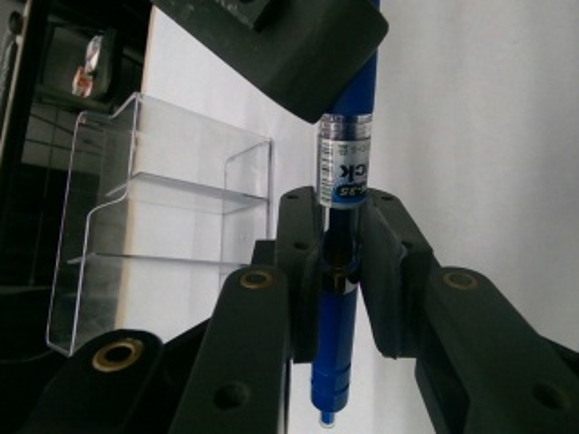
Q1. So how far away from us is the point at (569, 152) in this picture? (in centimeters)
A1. I'd say 12 centimeters.

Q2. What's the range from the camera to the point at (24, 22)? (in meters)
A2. Maybe 1.19 meters.

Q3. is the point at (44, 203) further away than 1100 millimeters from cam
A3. yep

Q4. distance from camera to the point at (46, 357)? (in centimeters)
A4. 142 centimeters, roughly.

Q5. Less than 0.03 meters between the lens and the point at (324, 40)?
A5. nope

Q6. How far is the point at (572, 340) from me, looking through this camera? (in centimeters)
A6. The depth is 12 centimeters.

